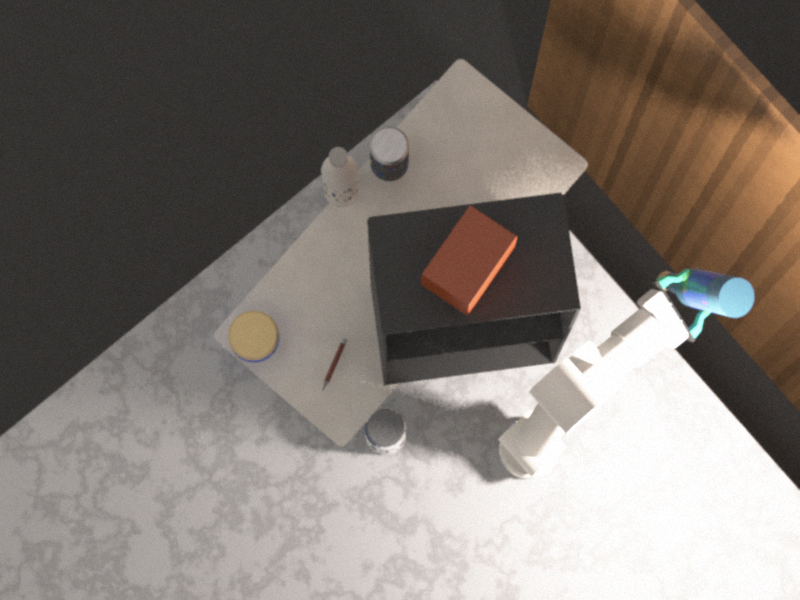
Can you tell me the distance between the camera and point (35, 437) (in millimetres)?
3516

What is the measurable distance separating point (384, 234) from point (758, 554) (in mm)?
908

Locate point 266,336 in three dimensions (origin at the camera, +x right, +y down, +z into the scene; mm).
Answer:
(-224, 61, 3512)

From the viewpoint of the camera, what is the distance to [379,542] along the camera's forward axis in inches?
137.20

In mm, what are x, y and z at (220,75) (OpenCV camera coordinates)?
(-386, -483, 4494)

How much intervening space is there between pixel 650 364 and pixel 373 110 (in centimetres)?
117.3

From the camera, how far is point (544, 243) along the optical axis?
10.070 ft

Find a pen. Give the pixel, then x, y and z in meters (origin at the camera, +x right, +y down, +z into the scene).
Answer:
[334,362], at (-0.111, 0.106, 3.530)

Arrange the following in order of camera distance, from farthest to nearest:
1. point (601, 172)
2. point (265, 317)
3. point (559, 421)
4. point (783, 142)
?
point (601, 172)
point (265, 317)
point (783, 142)
point (559, 421)

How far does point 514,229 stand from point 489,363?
50.8cm

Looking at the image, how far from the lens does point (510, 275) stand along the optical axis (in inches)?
120.48

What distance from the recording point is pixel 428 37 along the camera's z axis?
4.512 metres

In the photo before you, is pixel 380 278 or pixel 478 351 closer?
pixel 380 278

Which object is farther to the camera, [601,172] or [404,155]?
[601,172]

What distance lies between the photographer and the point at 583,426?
3523 mm

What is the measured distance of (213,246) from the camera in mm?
4423

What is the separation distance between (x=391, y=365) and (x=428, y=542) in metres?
0.304

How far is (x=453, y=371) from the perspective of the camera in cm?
353.2
